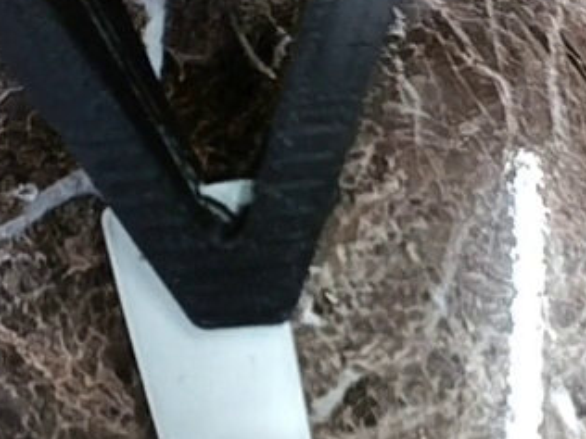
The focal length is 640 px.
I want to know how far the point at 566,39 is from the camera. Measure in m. 0.13m, roughly.
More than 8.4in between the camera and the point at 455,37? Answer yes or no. no
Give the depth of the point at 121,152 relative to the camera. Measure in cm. 8cm from the camera.
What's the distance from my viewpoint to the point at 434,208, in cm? Its depth is about 12cm.
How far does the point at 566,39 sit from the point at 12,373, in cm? Around 13cm.
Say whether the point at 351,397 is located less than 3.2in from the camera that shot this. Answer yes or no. no
